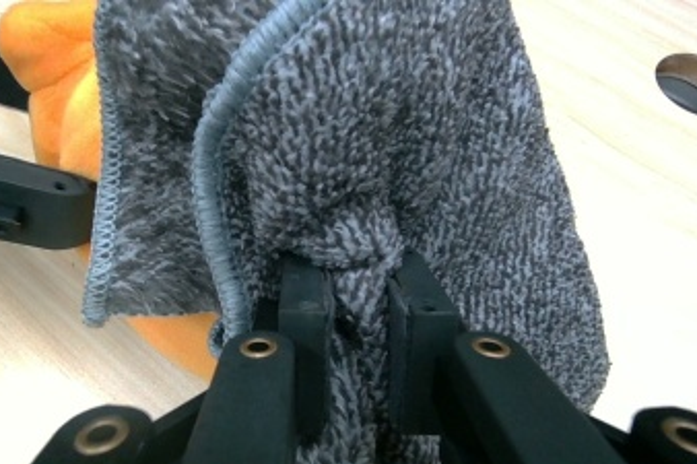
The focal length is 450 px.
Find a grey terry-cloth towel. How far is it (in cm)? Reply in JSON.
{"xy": [326, 128], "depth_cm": 7.7}
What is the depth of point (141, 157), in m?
0.092
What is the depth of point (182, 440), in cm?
6.7
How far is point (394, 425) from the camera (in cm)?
8.1
